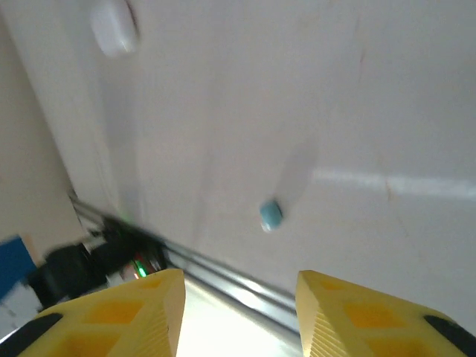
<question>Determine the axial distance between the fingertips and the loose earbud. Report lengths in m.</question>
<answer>0.13 m</answer>
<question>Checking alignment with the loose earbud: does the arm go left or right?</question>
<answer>right</answer>
